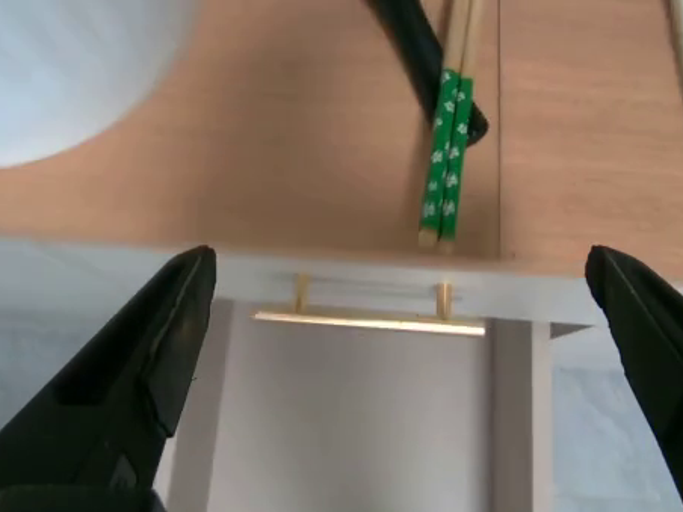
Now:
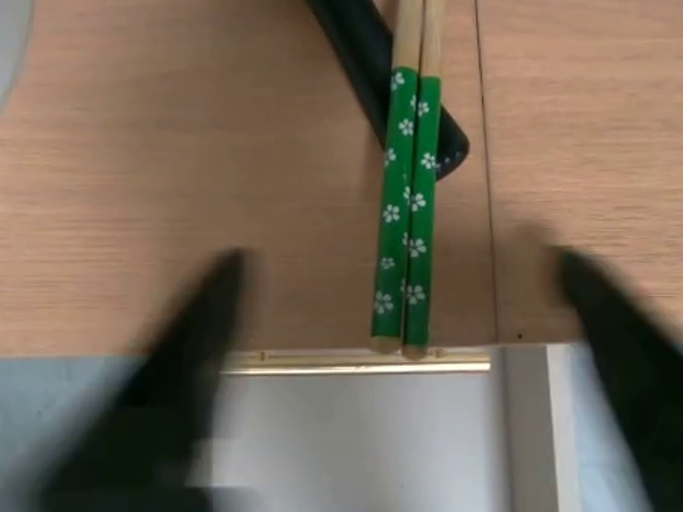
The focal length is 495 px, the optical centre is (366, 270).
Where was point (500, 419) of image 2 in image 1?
[485, 426]
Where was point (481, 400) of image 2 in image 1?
[468, 407]
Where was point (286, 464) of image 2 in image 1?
[282, 449]
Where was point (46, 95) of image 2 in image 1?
[186, 67]
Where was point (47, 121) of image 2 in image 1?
[186, 84]
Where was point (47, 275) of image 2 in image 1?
[176, 189]
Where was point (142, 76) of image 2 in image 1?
[257, 60]
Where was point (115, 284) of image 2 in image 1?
[225, 200]
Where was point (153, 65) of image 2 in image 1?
[265, 54]
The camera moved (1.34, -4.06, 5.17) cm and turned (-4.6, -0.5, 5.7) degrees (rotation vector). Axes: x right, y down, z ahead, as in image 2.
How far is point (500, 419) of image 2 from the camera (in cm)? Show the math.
Same point in image 1: (485, 426)
Lens distortion: small
With the camera's turn undone = (485, 426) rotated by (4.6, 0.5, -5.7) degrees = (500, 371)
Parallax in y = 371 - 419 = -48 px
Pixels from centre = 371 - 270 = 101 px
Depth = (focal length * move down - pixels from centre * move ahead) / parallax = (495 * (-4.06) - 101 * 5.17) / (-48) = (-2009.7 - 522.17) / (-48) = -2531.87 / (-48) = 52.7 cm
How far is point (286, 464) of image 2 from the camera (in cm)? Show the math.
Same point in image 1: (282, 449)
Lens distortion: small
With the camera's turn undone = (282, 449) rotated by (4.6, 0.5, -5.7) degrees = (304, 412)
Parallax in y = 412 - 464 = -52 px
Pixels from centre = 412 - 270 = 142 px
Depth = (focal length * move down - pixels from centre * move ahead) / parallax = (495 * (-4.06) - 142 * 5.17) / (-52) = (-2009.7 - 734.14) / (-52) = -2743.84 / (-52) = 52.8 cm
